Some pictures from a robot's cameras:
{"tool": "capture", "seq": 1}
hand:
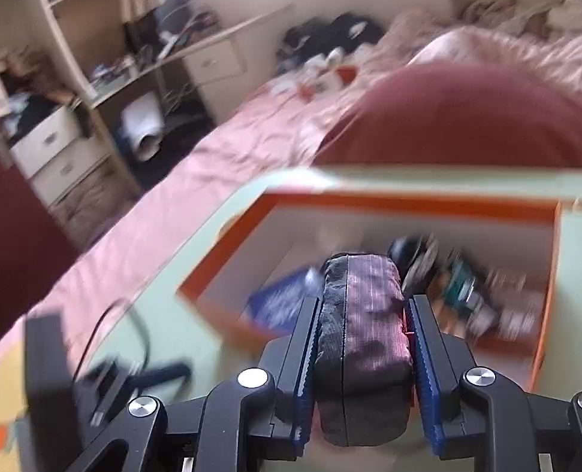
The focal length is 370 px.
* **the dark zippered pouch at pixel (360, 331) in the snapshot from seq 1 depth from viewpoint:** 10.2 centimeters
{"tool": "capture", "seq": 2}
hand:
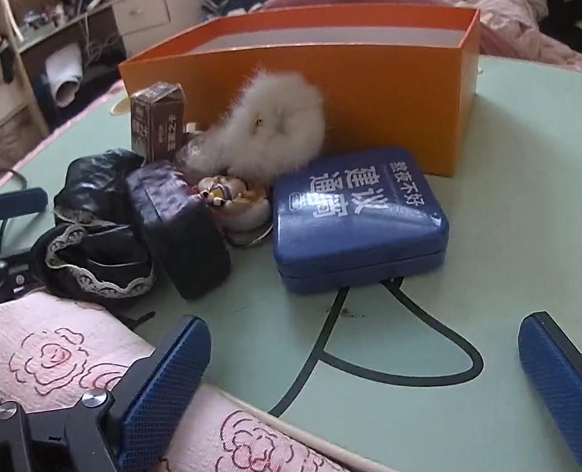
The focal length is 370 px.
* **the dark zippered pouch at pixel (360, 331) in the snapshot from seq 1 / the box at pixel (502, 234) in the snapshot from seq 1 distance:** 16.5 centimeters
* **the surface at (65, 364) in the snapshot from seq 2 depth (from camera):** 9.3 centimeters
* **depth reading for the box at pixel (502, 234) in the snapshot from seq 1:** 21.4 centimeters
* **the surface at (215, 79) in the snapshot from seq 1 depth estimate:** 155.6 centimeters
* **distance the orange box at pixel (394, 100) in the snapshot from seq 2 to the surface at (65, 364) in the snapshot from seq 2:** 16.8 centimeters
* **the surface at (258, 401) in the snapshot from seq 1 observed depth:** 7.9 centimeters
